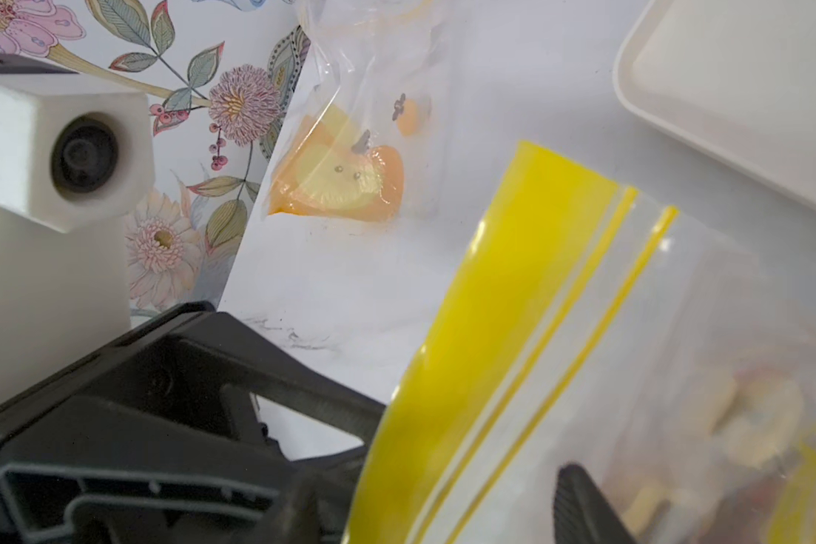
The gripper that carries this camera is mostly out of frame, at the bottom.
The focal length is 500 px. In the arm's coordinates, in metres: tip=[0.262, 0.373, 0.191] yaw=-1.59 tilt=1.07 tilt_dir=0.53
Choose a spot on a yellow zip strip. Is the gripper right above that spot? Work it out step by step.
Yellow zip strip: at (431, 515)
Going straight down, the gripper lands at: (712, 476)
Error right in the picture ≈ 0.000 m
Error up in the picture ≈ 0.000 m
Picture right, in the arm's axes = (cos(yaw), sin(yaw)) = (cos(-1.59), sin(-1.59)) = (-0.019, -1.000)
Picture up, in the arm's axes = (-sin(yaw), cos(yaw)) = (1.000, -0.019)
Move = error right · picture right + error up · picture up = 0.000 · (-0.019, -1.000) + 0.000 · (1.000, -0.019) = (0.000, 0.000) m
New position = tip + move = (0.262, 0.373) + (0.000, 0.000) = (0.262, 0.373) m
Length of the move = √(0.000² + 0.000²) = 0.000 m
Lined up (within 0.02 m)? 0.000 < 0.02, so yes
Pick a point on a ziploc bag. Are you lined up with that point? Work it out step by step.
Ziploc bag: at (362, 163)
Going straight down, the gripper lands at: (712, 476)
Error right in the picture ≈ -0.204 m
Error up in the picture ≈ 0.201 m
Picture right, in the arm's axes = (cos(yaw), sin(yaw)) = (cos(-1.59), sin(-1.59)) = (-0.019, -1.000)
Picture up, in the arm's axes = (-sin(yaw), cos(yaw)) = (1.000, -0.019)
Move = error right · picture right + error up · picture up = -0.204 · (-0.019, -1.000) + 0.201 · (1.000, -0.019) = (0.205, 0.200) m
New position = tip + move = (0.262, 0.373) + (0.205, 0.200) = (0.467, 0.573) m
Length of the move = √(0.205² + 0.200²) = 0.286 m
Lined up (within 0.02 m)? 0.286 ≥ 0.02, so no
